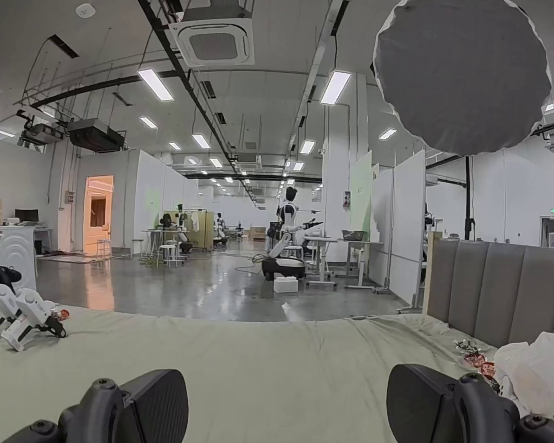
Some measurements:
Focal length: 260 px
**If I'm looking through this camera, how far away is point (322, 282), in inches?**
The depth is 147.7 in.

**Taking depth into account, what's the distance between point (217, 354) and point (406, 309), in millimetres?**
The distance is about 2390 mm.

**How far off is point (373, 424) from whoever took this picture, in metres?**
That's 0.362 m.

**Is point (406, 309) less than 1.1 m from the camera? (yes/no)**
no

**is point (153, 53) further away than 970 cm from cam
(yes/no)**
no

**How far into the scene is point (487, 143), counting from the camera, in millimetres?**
Somewhere near 918 mm.

